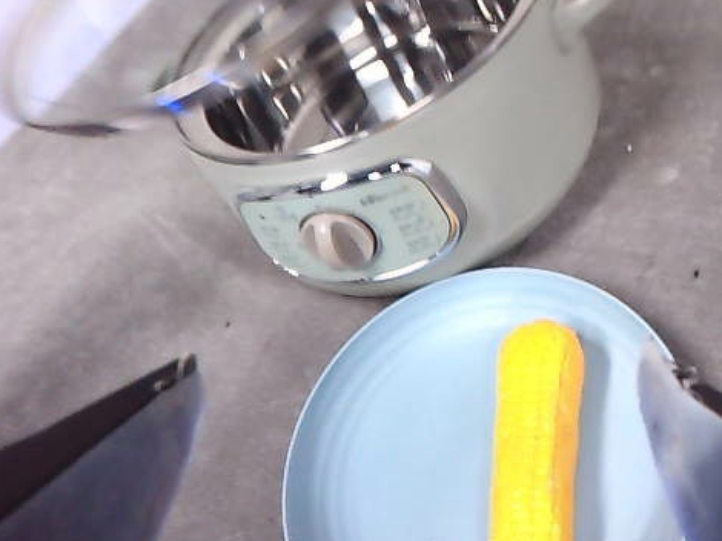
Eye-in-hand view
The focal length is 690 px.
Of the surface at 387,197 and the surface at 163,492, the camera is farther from the surface at 387,197.
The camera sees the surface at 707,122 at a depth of 0.40 m.
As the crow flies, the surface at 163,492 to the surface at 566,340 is 0.24 m.
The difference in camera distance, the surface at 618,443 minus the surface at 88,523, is 0.22 m.
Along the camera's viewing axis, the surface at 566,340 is 0.32 m out.
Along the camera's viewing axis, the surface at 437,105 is 0.32 m out.
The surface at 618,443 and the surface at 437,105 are 0.18 m apart.
